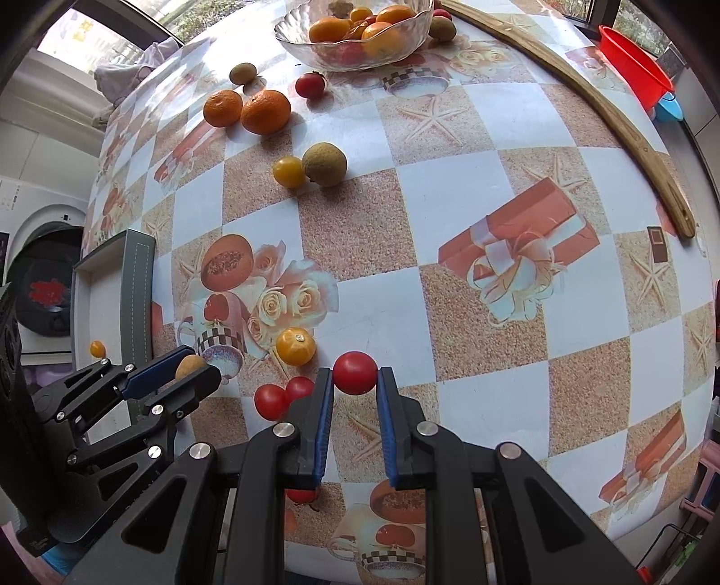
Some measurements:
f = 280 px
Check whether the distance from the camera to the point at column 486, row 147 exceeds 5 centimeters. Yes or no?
Yes

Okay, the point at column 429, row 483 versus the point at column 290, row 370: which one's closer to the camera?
Of the point at column 429, row 483 and the point at column 290, row 370, nearest the camera position is the point at column 429, row 483.

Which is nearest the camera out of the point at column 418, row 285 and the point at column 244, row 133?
Between the point at column 418, row 285 and the point at column 244, row 133, the one that comes first in depth is the point at column 418, row 285.

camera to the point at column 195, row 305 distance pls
From the viewpoint of this photo, the point at column 195, row 305 is 19.4 centimeters away.

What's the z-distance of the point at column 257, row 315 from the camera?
As far as I can tell, the point at column 257, row 315 is 17.5 centimeters from the camera.

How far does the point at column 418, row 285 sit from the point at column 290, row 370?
The distance of the point at column 290, row 370 from the point at column 418, row 285 is about 9.3 centimeters.

